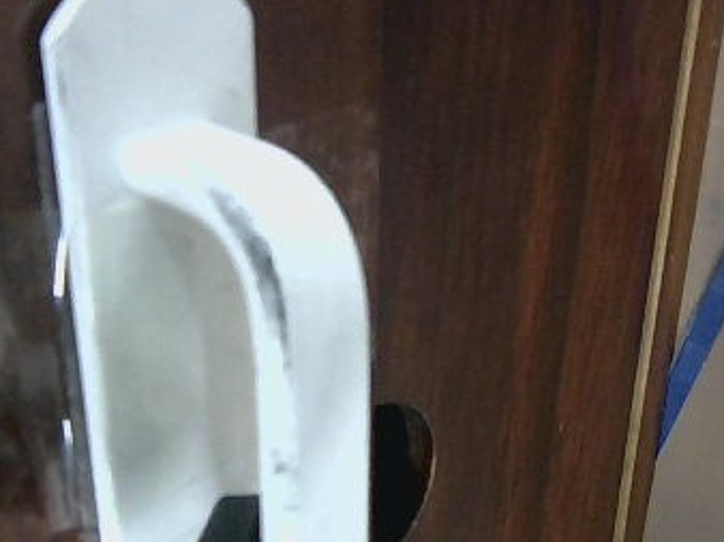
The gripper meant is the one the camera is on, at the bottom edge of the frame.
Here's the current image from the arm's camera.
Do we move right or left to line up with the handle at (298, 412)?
left

